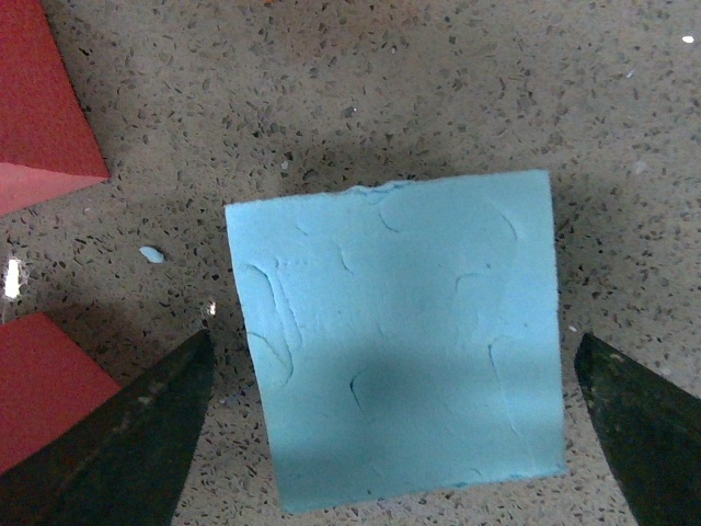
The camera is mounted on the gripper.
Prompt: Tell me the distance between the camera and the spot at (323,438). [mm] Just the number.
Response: 78

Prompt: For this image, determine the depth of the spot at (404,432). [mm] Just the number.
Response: 79

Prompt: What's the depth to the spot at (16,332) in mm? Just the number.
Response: 113

